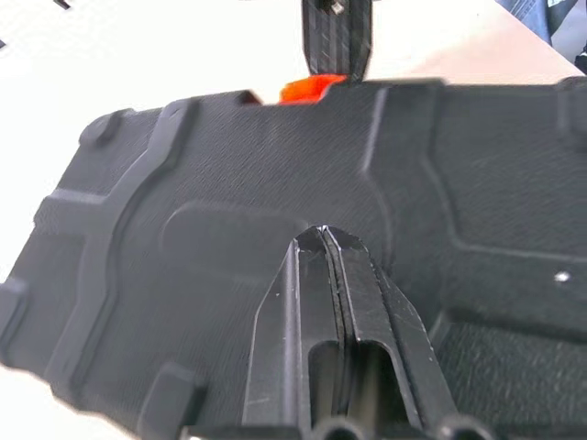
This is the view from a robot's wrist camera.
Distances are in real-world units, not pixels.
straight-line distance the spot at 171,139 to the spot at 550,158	13 cm
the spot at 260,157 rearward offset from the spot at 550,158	3 cm
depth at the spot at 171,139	15 cm
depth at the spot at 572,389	8 cm
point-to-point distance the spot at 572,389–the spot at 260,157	11 cm
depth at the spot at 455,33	21 cm
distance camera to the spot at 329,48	16 cm
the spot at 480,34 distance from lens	20 cm
